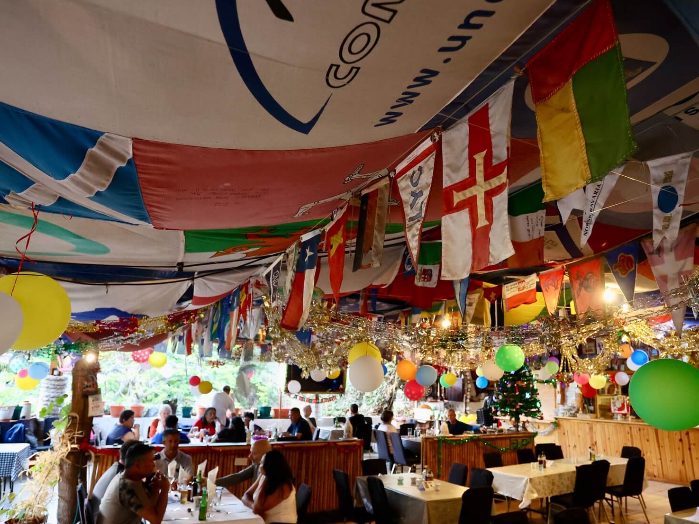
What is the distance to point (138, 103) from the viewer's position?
198 cm

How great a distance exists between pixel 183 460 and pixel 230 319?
237 centimetres

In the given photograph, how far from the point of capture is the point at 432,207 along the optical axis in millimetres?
4062

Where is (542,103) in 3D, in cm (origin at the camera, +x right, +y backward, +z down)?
(81, -199, -67)

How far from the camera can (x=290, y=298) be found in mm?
4864

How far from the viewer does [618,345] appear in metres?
7.91

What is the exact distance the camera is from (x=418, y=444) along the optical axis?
10.8 m

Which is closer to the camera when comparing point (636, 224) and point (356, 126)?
point (356, 126)

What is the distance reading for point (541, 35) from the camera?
2172 mm

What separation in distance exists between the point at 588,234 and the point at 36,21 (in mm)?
2630

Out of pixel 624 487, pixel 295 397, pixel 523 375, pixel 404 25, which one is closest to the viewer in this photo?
pixel 404 25

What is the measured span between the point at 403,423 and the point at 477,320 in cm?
739

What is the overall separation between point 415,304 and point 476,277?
139 cm

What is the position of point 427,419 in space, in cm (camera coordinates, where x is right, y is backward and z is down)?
(246, -1478, 490)

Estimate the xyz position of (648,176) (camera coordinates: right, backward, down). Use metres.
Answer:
(2.41, -3.73, -0.69)

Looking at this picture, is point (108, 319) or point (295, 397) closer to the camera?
point (108, 319)

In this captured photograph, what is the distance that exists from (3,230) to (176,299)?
3005 mm

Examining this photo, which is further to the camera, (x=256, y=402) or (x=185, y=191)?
(x=256, y=402)

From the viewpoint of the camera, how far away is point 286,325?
196 inches

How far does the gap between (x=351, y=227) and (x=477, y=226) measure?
188cm

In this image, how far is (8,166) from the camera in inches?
102

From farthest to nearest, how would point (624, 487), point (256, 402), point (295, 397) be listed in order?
point (256, 402), point (295, 397), point (624, 487)

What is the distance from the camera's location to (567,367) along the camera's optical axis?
451 inches
